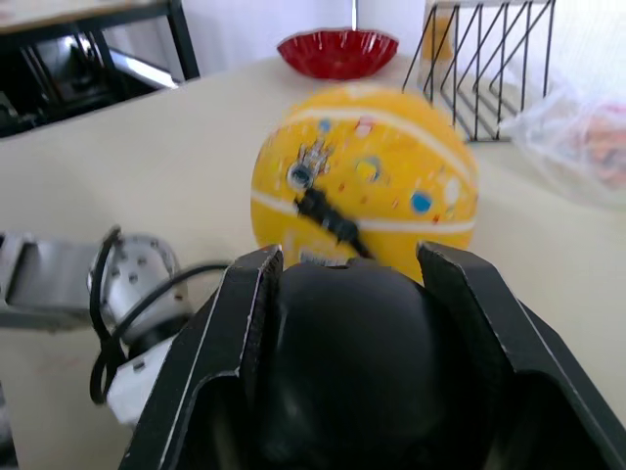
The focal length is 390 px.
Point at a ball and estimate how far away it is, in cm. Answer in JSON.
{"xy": [367, 176], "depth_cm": 24.0}
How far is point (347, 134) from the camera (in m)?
0.245
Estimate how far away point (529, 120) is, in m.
0.487
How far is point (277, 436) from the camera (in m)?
0.061
